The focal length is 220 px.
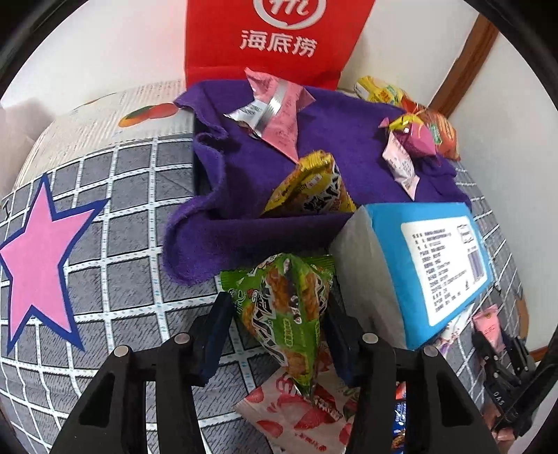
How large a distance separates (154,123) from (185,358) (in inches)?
9.68

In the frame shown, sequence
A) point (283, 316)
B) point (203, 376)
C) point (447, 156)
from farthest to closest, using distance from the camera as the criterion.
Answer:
point (447, 156), point (283, 316), point (203, 376)

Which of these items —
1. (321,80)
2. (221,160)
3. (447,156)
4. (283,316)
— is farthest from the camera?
(447,156)

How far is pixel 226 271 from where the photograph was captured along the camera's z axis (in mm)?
127

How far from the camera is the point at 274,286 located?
0.09 m

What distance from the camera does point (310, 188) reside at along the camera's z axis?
126 mm

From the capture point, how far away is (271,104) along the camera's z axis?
6.01 inches

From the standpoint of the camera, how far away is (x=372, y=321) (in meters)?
0.11

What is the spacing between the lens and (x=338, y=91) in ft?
1.11

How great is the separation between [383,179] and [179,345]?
24.6cm

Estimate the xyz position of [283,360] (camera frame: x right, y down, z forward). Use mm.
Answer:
(4, 58, 94)

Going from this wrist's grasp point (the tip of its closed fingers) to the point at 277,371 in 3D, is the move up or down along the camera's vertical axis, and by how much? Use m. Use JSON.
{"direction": "down", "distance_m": 0.043}

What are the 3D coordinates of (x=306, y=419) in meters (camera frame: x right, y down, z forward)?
(0.017, 0.095, 0.084)

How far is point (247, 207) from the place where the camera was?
6.28 inches

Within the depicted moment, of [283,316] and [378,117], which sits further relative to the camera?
[378,117]

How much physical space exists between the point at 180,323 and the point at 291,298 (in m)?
0.08

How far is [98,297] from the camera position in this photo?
107 mm

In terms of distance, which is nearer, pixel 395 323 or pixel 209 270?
pixel 395 323

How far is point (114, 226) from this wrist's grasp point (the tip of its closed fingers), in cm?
13.3

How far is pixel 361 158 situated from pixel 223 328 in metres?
0.23

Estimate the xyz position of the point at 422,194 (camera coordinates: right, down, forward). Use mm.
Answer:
(193, -62, 226)

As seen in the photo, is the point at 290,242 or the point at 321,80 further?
the point at 321,80

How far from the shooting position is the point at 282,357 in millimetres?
94

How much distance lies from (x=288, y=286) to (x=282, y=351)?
3.5 centimetres

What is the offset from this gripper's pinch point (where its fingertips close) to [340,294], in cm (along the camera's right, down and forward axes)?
(4.7, 0.2, 1.5)

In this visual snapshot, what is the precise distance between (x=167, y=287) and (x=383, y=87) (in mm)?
464

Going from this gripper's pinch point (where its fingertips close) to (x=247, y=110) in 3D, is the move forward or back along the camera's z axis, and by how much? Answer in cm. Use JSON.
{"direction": "forward", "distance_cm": 2.7}
